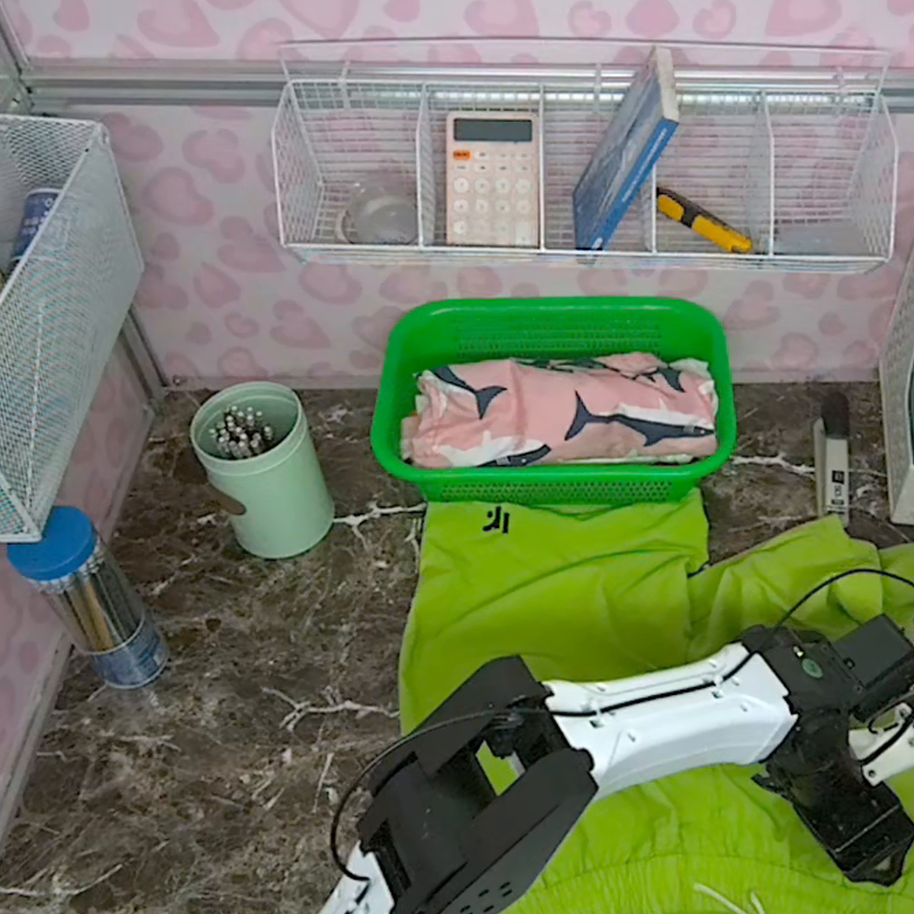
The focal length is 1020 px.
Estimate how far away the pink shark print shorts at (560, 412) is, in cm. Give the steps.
Real size ≈ 10.5 cm
Endpoints: (558, 359), (561, 464)
Size in pixels = √((561 − 558)² + (464 − 359)²) = 105 px
Distance = focal length × real size ÷ size in pixels = 1020 × 10.5 ÷ 105 = 102.0 cm
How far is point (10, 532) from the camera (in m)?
0.82
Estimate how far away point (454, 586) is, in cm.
103.3
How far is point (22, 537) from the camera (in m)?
0.82
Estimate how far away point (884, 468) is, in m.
1.15
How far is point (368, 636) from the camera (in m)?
1.02
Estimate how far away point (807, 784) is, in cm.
76.4
